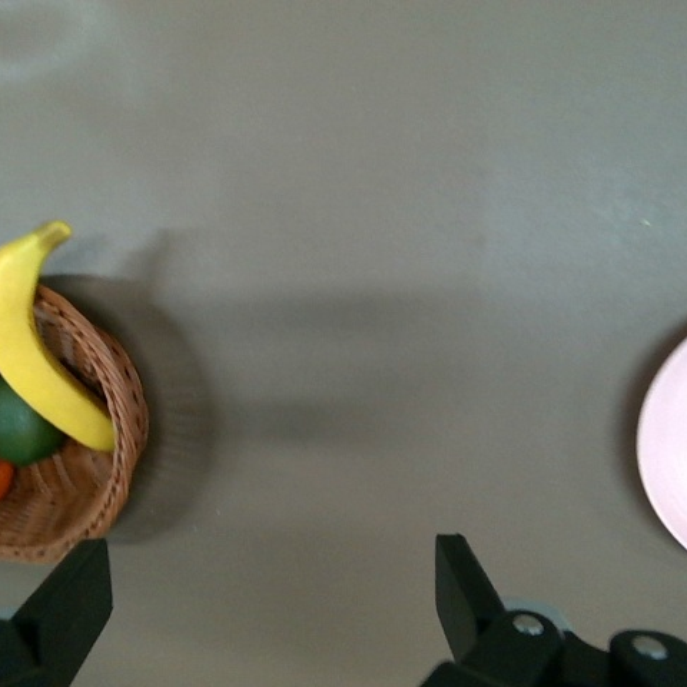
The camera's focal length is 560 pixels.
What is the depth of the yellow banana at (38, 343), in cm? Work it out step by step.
Physical span: about 14.3 cm
Endpoints: (16, 239), (56, 425)
Span in pixels = sqrt((56 - 16)^2 + (425 - 239)^2) = 190 px
Depth = focal length * physical span / span in pixels = 560 * 14.3 / 190 = 42.1 cm
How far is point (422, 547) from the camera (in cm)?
43.1
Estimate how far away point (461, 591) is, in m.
0.12
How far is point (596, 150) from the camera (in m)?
0.36
